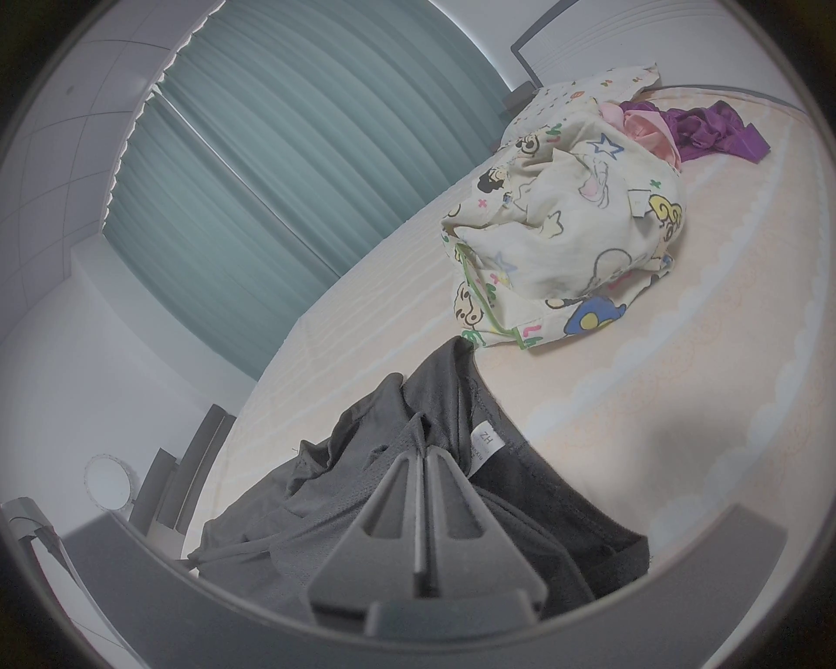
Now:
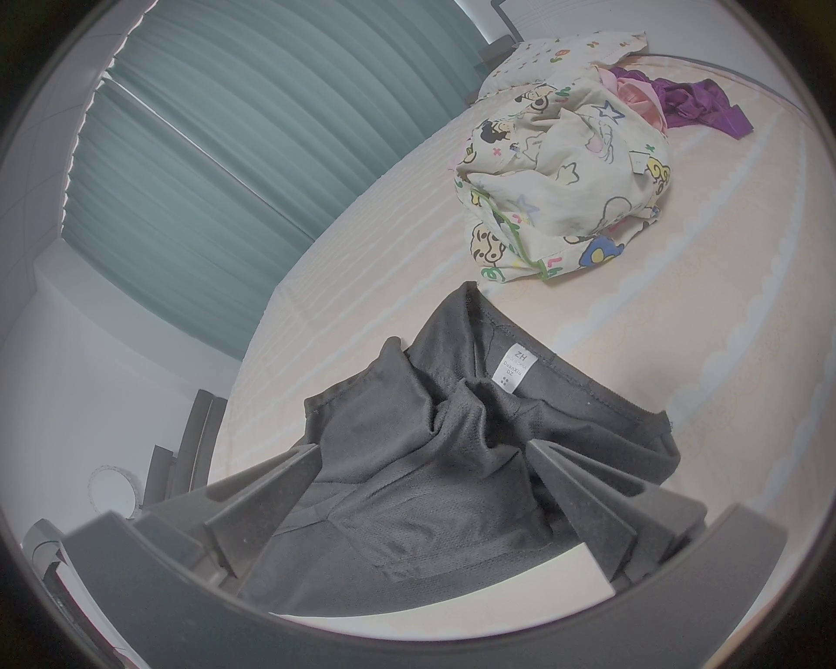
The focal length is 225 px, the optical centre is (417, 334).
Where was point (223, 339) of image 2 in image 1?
[244, 360]
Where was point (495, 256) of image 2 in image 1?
[475, 318]
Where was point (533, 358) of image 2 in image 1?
[499, 443]
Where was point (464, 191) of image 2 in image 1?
[450, 246]
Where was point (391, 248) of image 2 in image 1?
[395, 296]
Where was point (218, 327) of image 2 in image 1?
[241, 348]
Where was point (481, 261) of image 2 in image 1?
[462, 322]
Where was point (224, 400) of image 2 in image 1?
[233, 419]
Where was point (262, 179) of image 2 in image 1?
[295, 214]
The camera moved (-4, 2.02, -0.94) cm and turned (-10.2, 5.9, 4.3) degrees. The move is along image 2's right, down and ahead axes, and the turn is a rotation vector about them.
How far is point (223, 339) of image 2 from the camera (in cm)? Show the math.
Match in image 1: (244, 360)
Lens distortion: too large to triangulate
Estimated depth ≈ 185.5 cm
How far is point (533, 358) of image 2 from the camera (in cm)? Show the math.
Match in image 1: (499, 443)
Lens distortion: too large to triangulate
Estimated depth ≈ 13.8 cm
